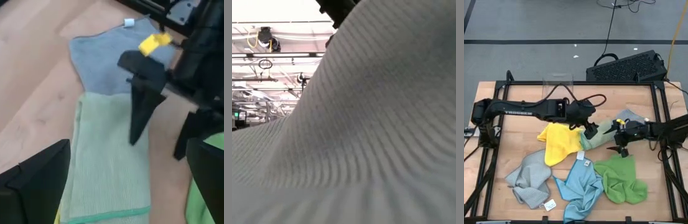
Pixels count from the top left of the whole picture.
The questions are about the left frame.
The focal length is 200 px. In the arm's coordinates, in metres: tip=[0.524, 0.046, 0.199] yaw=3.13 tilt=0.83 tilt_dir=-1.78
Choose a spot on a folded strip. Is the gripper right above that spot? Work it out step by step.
Folded strip: at (109, 163)
Where the gripper would land: (93, 185)
Gap right in the image ≈ 0.021 m
Gap up in the image ≈ 0.029 m
Image right, in the arm's axes = (cos(yaw), sin(yaw)) = (cos(3.13), sin(3.13)) = (-1.000, 0.012)
Image up, in the arm's axes = (-sin(yaw), cos(yaw)) = (-0.012, -1.000)
Move = gap right × image right + gap up × image up = 0.021 × (-1.000, 0.012) + 0.029 × (-0.012, -1.000) = (-0.021, -0.029) m
Goal = tip + move = (0.524, 0.046) + (-0.021, -0.029) = (0.503, 0.017) m
Length of the move = √((-0.021)² + (-0.029)²) = 0.036 m
Lined up (within 0.02 m)? 0.036 ≥ 0.02, so no
